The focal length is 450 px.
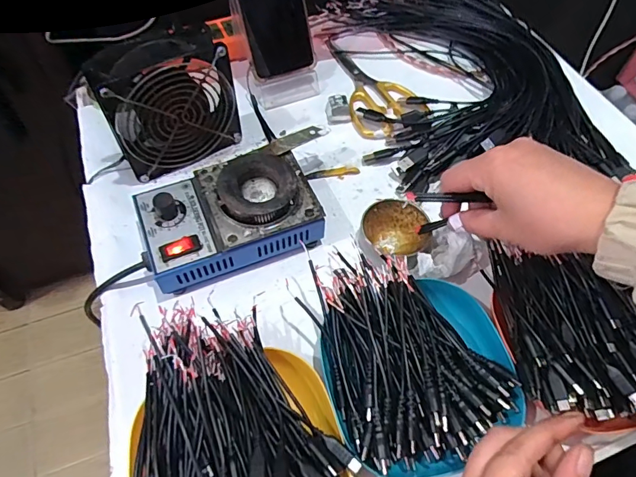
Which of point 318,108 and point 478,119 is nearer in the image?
point 478,119

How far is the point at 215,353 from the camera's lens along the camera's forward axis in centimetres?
31.3

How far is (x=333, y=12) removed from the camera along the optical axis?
59.9 cm

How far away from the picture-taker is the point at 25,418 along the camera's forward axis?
0.82m

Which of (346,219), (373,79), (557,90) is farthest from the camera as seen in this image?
(373,79)

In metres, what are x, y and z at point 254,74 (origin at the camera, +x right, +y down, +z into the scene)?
(-0.071, -0.186, 0.508)

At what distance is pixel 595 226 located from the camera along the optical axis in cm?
26.3

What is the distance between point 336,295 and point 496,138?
0.798ft

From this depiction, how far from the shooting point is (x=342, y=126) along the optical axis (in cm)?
50.9

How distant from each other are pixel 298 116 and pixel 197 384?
0.33 metres

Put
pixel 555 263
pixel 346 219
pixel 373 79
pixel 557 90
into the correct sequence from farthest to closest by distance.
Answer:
pixel 373 79 > pixel 557 90 > pixel 346 219 > pixel 555 263

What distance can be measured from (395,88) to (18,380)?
858 mm

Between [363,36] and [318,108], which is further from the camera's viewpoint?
[363,36]

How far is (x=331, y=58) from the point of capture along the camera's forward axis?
0.58m

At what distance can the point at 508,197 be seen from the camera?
0.965 feet

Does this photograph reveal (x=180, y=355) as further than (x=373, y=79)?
No

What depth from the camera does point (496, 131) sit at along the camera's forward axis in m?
0.46

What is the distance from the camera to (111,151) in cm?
47.2

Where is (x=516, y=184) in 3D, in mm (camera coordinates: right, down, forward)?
(127, -34, 288)

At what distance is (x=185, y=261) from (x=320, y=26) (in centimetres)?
39.4

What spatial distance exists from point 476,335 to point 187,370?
223mm

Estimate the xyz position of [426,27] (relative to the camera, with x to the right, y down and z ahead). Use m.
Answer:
(0.141, -0.276, 0.586)

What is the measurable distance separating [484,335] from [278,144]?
0.25 metres
